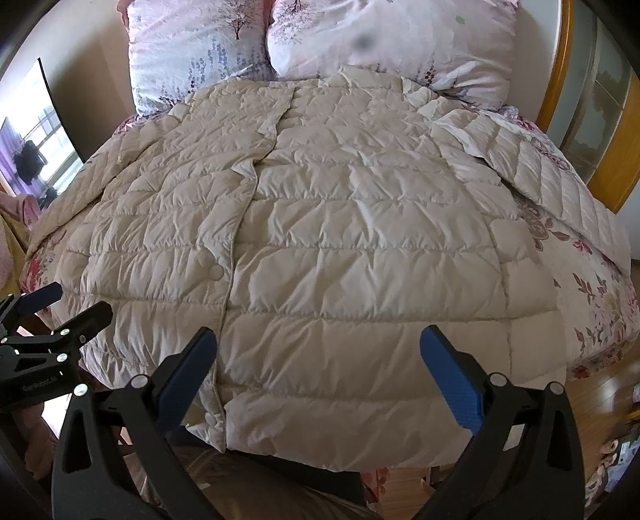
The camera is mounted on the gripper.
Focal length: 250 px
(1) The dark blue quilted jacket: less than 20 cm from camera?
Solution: This image doesn't seem to have a dark blue quilted jacket in it.
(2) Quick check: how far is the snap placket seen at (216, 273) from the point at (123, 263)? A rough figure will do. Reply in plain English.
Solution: approx 10 cm
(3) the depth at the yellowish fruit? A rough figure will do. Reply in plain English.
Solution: This photo doesn't show any yellowish fruit.
